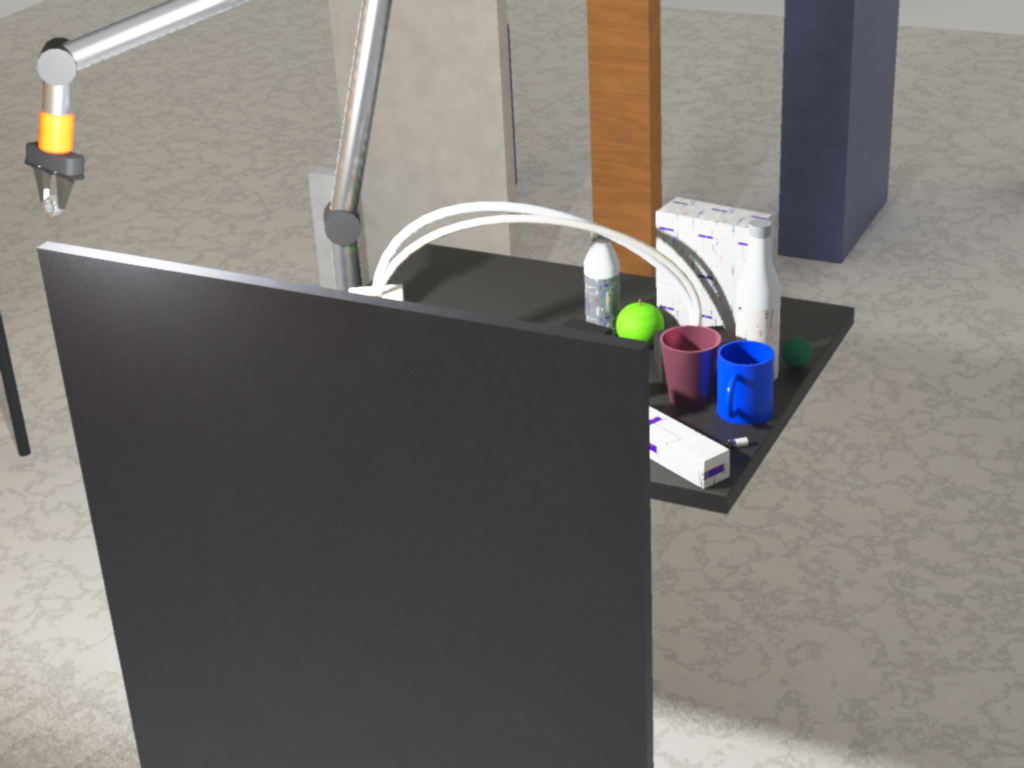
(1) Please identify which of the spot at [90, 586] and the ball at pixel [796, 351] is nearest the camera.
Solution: the ball at pixel [796, 351]
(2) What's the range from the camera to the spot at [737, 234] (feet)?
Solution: 7.6 feet
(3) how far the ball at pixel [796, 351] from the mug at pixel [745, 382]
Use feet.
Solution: 0.6 feet
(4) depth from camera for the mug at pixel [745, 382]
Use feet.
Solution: 7.2 feet
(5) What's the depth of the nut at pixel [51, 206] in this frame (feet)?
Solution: 7.7 feet
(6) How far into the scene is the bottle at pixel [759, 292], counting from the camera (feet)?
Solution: 7.4 feet
